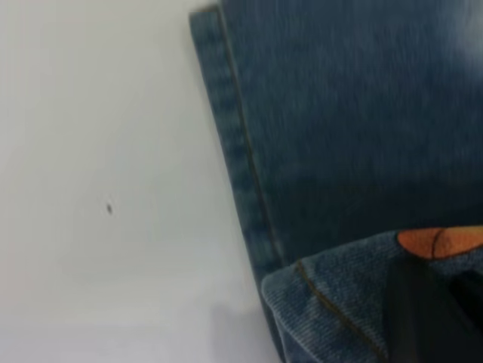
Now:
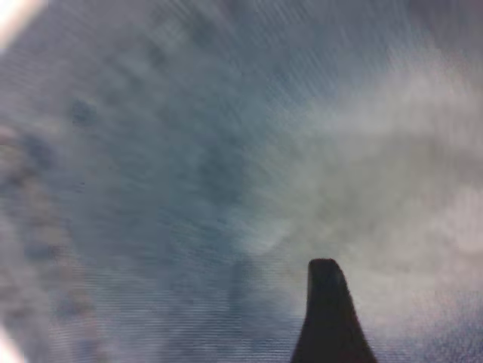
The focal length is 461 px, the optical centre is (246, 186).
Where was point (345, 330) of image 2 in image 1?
on the gripper
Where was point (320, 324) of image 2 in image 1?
on the gripper
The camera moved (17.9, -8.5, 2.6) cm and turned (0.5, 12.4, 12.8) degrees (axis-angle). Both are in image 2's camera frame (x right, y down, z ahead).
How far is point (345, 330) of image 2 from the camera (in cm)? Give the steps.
In image 1: it moves with the camera, so can't triangulate
Depth ≈ 9.1 cm
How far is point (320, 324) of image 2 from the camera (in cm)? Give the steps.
In image 1: it moves with the camera, so can't triangulate
Depth ≈ 9.3 cm
